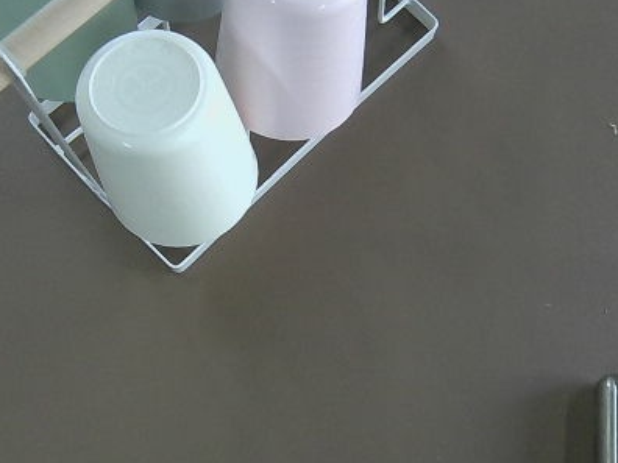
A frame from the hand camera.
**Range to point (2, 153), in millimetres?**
approximately 441 mm

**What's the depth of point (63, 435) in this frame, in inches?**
approximately 15.9 in

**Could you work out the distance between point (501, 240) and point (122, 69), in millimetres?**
approximately 258 mm

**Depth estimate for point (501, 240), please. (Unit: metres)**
approximately 0.444 m

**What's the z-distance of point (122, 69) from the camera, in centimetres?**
approximately 28.5 cm

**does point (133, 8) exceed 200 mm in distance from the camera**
yes

